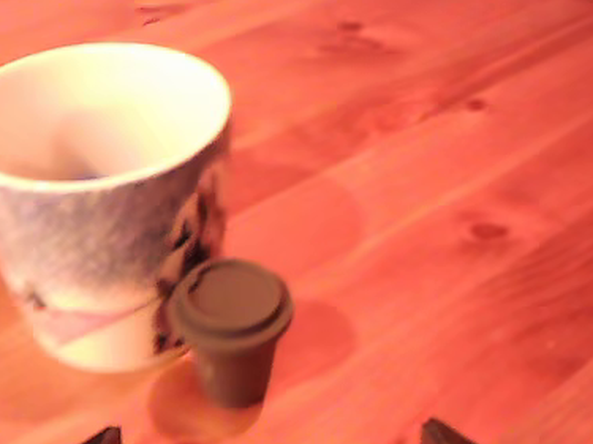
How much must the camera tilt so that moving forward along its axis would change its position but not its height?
38°
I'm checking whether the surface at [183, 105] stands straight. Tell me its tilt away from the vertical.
14°
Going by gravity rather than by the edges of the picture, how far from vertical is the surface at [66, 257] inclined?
4°
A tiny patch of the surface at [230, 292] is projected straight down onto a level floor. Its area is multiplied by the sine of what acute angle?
88°
